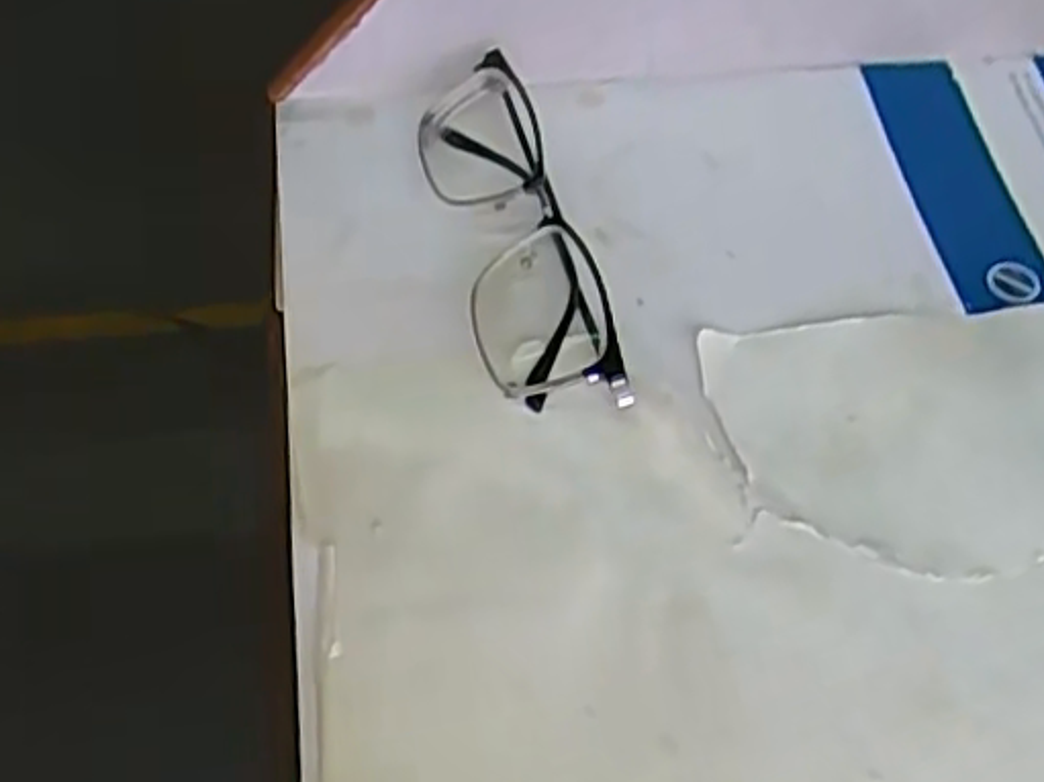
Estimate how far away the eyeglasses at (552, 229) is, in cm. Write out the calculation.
Opposite edges: (490, 48), (594, 384)
Physical size ≈ 11.3 cm
Apparent size = √((594 − 490)² + (384 − 48)²) = 352 px
Focal length ≈ 1200 px
Distance = focal length × physical size ÷ apparent size = 1200 × 11.3 ÷ 352 = 38.5 cm
